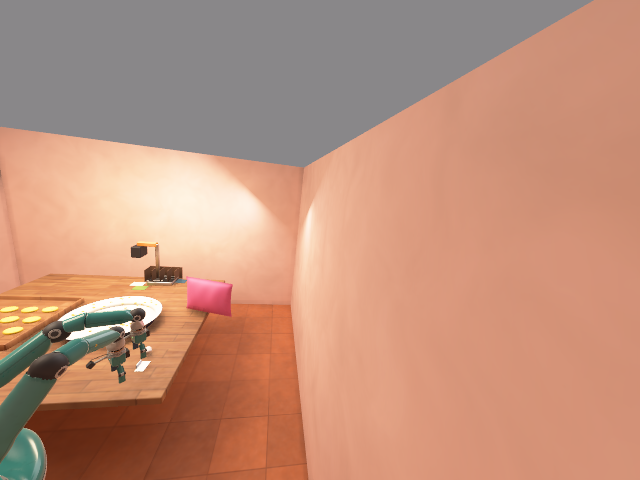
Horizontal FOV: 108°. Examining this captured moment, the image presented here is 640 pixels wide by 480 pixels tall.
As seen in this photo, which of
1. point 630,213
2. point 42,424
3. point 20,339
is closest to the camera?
point 630,213

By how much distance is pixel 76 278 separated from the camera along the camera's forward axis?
8.677ft

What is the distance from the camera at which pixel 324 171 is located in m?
1.94

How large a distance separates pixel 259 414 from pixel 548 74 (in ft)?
8.75

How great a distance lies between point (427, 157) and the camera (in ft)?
1.97

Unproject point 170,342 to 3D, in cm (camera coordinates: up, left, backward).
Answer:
(-80.4, 117.2, -183.7)

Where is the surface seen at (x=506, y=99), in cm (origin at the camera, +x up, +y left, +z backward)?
(23.9, -31.7, -39.9)

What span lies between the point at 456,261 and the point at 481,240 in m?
0.07

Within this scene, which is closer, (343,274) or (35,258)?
(343,274)

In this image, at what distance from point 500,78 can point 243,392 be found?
9.192ft

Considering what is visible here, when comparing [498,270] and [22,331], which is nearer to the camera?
[498,270]

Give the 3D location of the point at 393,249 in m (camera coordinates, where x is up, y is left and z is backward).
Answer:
(-0.030, -0.231, -0.736)

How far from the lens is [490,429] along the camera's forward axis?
38.4 cm

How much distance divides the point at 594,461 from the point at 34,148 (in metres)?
4.95

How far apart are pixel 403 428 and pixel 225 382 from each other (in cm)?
233.0

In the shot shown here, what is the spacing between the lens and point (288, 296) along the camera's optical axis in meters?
4.03

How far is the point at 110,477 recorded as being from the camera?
5.120 feet

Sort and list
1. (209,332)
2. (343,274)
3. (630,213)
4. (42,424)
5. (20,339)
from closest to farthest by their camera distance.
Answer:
(630,213)
(343,274)
(20,339)
(42,424)
(209,332)

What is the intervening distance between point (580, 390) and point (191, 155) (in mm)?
3905

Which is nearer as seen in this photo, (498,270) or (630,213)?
(630,213)

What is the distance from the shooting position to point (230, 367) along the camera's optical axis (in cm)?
257.9

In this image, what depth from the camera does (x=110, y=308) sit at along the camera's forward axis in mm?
2163

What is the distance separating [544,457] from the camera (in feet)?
1.01
